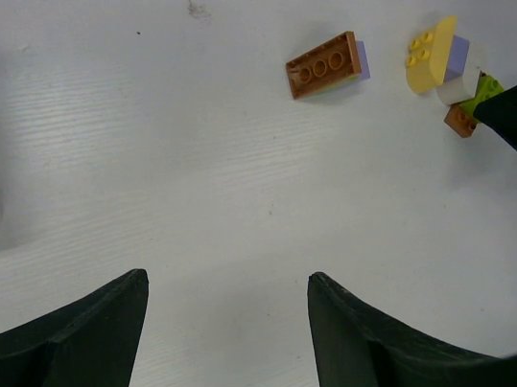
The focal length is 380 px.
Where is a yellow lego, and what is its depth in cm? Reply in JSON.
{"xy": [431, 47], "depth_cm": 33.3}
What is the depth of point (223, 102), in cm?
31.2
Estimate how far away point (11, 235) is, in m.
0.275
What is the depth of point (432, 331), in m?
0.396
